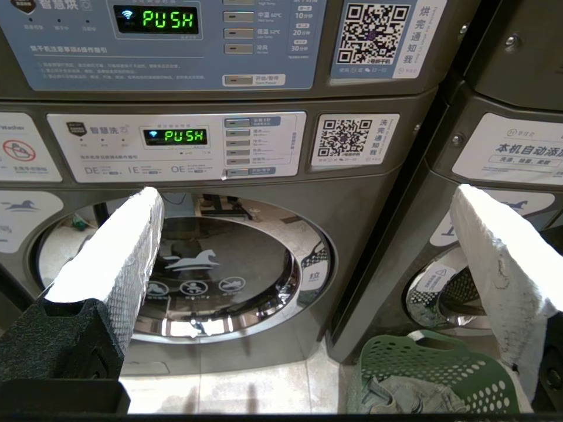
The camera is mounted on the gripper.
Check: pixel <87, 130> nearer than 10 inches to camera?
no

Of the two, pixel <322, 31> and the laundry basket @ <427, 363>, which one is farther back?
The laundry basket @ <427, 363> is more distant.

What depth would a depth sensor at the camera report for pixel <383, 75>?
Depth: 17 inches.

Work out how far the laundry basket @ <427, 363> is from pixel <314, 209>.
About 28 inches, straight-line.

What's the straight distance from pixel <282, 378> over to pixel <87, 130>?
Close to 40 inches.

